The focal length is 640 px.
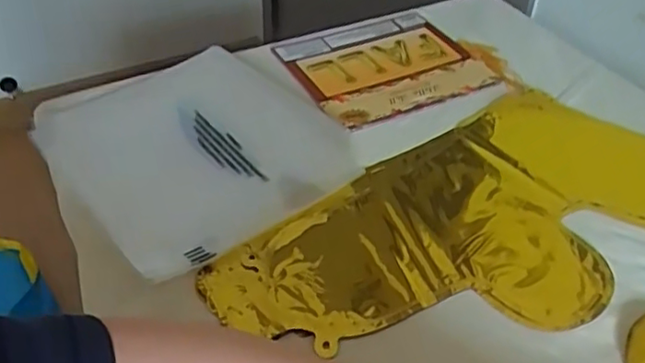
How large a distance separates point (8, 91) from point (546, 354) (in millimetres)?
1778

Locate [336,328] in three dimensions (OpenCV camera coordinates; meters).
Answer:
(0.010, 0.100, 0.437)

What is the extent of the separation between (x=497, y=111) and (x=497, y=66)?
9.1 cm

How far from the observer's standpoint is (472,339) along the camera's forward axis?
1.425 feet

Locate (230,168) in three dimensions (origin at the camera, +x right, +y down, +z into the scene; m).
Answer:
(-0.078, -0.011, 0.547)

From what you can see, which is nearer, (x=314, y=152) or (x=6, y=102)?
(x=314, y=152)

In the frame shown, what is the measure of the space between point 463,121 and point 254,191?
0.772 feet

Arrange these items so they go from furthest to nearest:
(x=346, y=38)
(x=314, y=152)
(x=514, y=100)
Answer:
1. (x=346, y=38)
2. (x=514, y=100)
3. (x=314, y=152)

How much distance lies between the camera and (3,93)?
1.840 metres

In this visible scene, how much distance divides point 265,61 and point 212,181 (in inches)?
8.57

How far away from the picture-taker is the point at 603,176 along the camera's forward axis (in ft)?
2.054

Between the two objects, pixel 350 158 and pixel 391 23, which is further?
pixel 391 23

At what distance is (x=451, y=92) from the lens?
2.190ft

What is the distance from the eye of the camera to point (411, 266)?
49.2 centimetres

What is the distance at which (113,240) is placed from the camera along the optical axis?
1.554 feet

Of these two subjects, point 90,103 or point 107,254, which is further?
point 90,103

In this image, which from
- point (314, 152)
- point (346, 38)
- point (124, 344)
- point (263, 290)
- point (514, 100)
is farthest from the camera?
point (346, 38)

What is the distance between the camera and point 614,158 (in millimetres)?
626

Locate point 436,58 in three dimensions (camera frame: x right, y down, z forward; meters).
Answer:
(0.129, -0.140, 0.725)

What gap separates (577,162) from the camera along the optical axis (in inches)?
25.08

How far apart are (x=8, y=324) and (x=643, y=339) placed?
0.397m

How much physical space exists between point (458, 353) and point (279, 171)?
215 mm

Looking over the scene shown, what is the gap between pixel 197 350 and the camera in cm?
34.8
